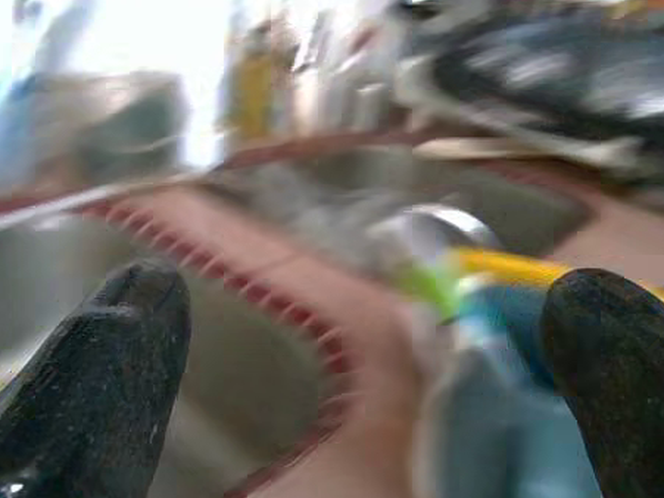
Of the mug at 510,478 and the spot at 189,5, the one farther from the camera is the spot at 189,5.
The distance from the camera to the spot at 399,417 exceeds that to the spot at 432,280 by 0.08 m.
The depth at the spot at 439,410 is 0.22 m.
